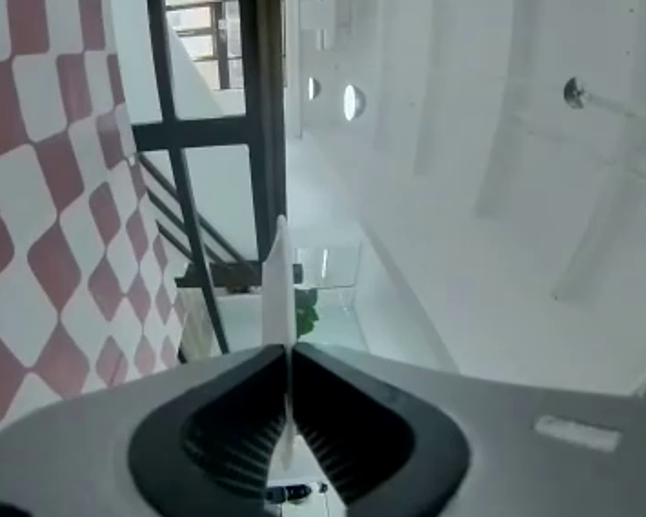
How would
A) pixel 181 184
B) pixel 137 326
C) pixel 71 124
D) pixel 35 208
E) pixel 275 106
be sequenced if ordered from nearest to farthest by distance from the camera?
1. pixel 35 208
2. pixel 71 124
3. pixel 137 326
4. pixel 275 106
5. pixel 181 184

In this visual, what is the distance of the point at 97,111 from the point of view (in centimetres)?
28.8

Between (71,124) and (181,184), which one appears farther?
(181,184)

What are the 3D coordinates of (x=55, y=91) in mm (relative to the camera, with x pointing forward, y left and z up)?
(195, 313, 190)

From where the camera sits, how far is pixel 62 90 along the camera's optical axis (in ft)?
0.68

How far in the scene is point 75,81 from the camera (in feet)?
0.74

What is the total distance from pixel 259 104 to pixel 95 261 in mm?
421

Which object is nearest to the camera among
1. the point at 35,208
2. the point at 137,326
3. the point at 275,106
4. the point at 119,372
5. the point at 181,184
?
the point at 35,208

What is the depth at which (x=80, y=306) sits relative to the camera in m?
0.28

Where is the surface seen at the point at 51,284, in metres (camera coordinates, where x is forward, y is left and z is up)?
(0.226, 0.302, -0.043)

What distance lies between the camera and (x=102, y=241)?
33.5 centimetres

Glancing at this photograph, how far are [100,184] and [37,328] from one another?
0.23 m

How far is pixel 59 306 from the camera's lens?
237mm

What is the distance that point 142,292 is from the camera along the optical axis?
0.47 m

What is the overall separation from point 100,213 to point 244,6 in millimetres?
458

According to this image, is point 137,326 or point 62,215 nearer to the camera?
point 62,215

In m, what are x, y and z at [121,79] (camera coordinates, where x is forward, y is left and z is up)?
(0.336, 0.347, 0.308)

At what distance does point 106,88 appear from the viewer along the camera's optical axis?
29.9 centimetres

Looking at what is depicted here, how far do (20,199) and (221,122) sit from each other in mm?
423

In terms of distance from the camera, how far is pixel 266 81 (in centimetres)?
46.2

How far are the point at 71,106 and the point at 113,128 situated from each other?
11.3 cm

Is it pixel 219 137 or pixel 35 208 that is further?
pixel 219 137

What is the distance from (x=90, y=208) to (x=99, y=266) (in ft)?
0.29
